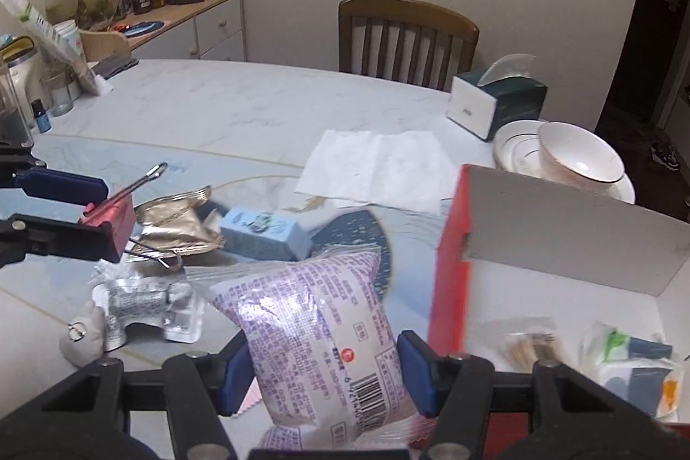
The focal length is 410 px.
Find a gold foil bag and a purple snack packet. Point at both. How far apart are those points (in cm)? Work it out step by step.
Gold foil bag: pixel (174, 220), depth ~ 37.8 cm
Purple snack packet: pixel (317, 334), depth ~ 13.1 cm
Difference in the image plane ~ 15.6 cm
Depth difference = 37.8 - 13.1 = 24.7 cm
Distance = sqrt(difference in the image plane**2 + depth difference**2) = sqrt(15.6**2 + 24.7**2) = 29.2 cm
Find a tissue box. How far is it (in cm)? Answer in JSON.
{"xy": [495, 103], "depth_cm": 51.3}
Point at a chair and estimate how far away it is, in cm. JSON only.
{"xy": [407, 38], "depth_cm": 119.1}
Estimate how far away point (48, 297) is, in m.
0.350
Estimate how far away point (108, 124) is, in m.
0.596
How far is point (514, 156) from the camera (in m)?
0.467
